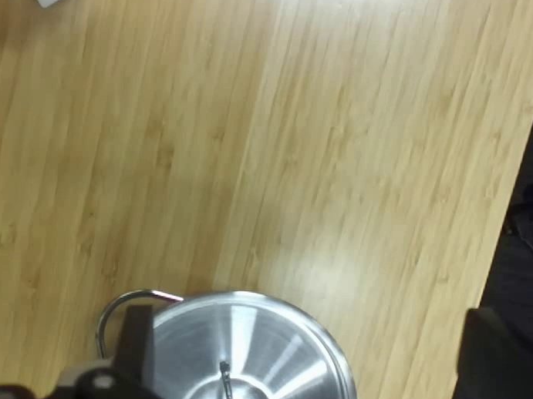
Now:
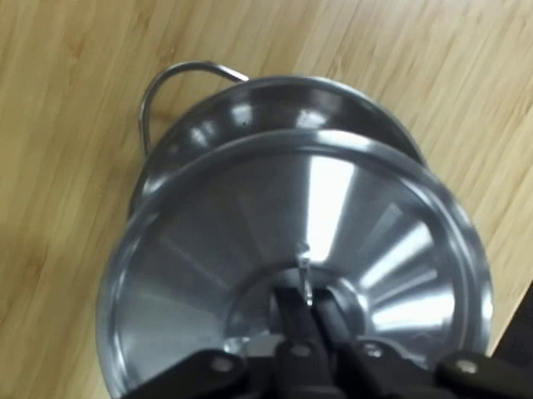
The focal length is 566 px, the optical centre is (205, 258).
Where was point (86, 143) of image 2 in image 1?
[54, 355]
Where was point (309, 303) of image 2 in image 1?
moved
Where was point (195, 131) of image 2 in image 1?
hidden
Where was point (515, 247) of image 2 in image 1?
[432, 371]
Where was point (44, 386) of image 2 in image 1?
out of view
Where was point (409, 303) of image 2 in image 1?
out of view
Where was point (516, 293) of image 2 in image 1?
out of view
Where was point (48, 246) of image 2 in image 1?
out of view
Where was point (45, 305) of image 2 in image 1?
out of view
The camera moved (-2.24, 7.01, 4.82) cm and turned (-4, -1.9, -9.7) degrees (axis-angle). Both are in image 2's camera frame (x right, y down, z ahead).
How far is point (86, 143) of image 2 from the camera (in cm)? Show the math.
Match in image 1: (54, 355)
Lens distortion: small
With the camera's turn undone = (54, 355) rotated by (4, 1.9, 9.7) degrees = (64, 290)
Disparity in y = 290 - 143 = 147 px
Pixels from centre = 290 - 258 = 32 px
Depth = (focal length · move down - pixels from centre · move ahead) / disparity = (566 · 7.01 - 32 · 4.82) / 147 = (3967.66 - 154.24) / 147 = 3813.42 / 147 = 25.9 cm
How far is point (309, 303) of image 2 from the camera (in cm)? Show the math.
Match in image 1: it moved, so can't triangulate
Depth ≈ 15.7 cm
